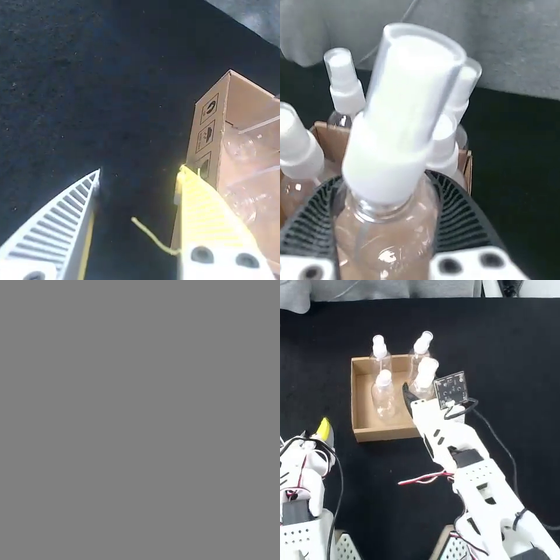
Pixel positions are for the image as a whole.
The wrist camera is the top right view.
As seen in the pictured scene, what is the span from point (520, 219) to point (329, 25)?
1.118ft

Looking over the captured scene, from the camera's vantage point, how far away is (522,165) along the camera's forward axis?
0.912 feet

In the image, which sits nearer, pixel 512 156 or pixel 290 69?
pixel 512 156

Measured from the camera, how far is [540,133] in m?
0.311

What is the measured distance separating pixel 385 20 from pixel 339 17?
0.209 ft

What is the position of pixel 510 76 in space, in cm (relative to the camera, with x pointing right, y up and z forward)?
(13.4, 9.6, 40.6)

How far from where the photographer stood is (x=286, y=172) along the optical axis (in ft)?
0.436

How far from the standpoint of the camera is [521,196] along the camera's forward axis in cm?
25.3

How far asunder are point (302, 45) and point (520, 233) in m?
0.366

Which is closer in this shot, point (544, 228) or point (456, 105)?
point (456, 105)

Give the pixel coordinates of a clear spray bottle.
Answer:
[385, 245]

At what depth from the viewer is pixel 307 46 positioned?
1.247 feet

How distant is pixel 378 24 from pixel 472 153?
0.219m

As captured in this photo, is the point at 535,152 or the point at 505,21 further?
the point at 505,21

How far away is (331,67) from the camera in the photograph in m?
0.163

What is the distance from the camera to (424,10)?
0.339 meters

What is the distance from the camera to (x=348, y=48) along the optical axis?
0.397m

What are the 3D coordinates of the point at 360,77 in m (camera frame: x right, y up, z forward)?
(-0.089, 0.094, 0.391)
